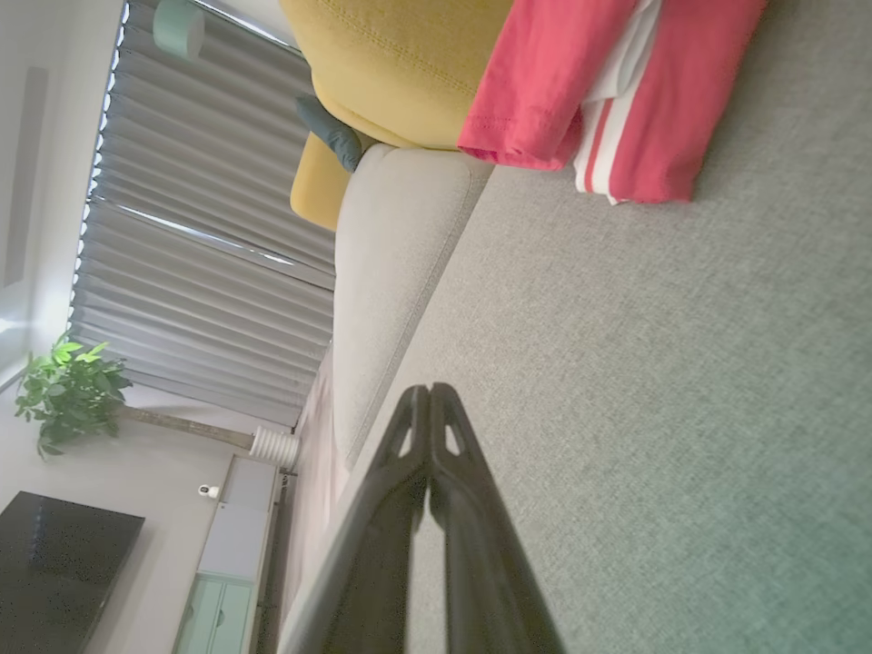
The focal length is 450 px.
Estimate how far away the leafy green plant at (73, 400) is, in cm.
325.8
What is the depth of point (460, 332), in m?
0.314
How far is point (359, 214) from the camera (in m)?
1.452
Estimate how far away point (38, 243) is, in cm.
335.5
